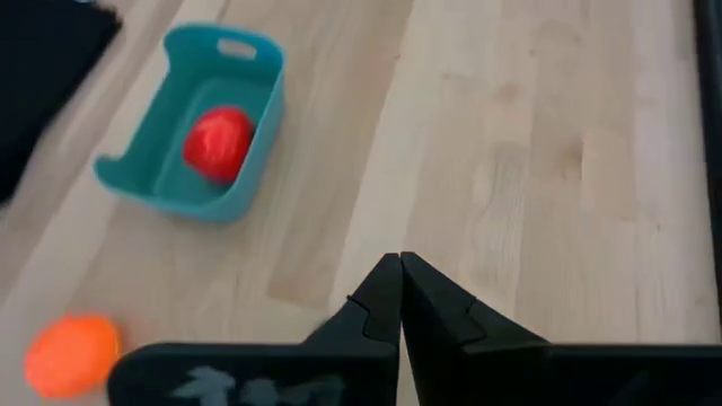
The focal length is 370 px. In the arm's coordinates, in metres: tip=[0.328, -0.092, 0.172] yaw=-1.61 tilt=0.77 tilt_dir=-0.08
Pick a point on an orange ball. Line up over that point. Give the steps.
Orange ball: pixel (73, 351)
Spot straight below the gripper: (366, 326)
Error right in the picture: about -0.186 m
Error up in the picture: about -0.020 m
Picture right, in the arm's axes = (cos(yaw), sin(yaw)) = (cos(-1.61), sin(-1.61)) = (-0.039, -0.999)
Picture up, in the arm's axes = (-sin(yaw), cos(yaw)) = (0.999, -0.039)
Move = error right * picture right + error up * picture up = -0.186 * (-0.039, -0.999) + (-0.020) * (0.999, -0.039) = (-0.013, 0.187) m
New position = tip + move = (0.328, -0.092) + (-0.013, 0.187) = (0.315, 0.095) m
Length of the move = sqrt((-0.013)^2 + 0.187^2) = 0.187 m
Lined up before the move (within 0.02 m)? 0.187 >= 0.02, so no
